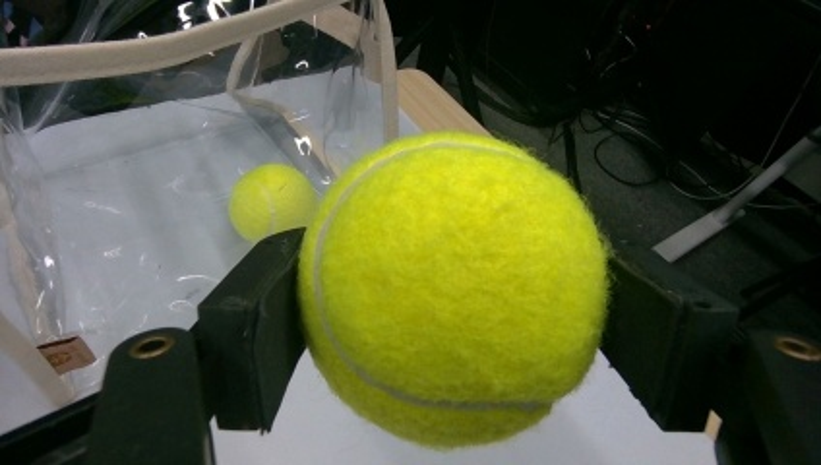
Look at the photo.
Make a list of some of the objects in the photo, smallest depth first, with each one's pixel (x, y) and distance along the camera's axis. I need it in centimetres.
- clear plastic bag: [124, 146], 38.2 cm
- black cable: [568, 134], 158.9 cm
- black cable: [521, 117], 159.7 cm

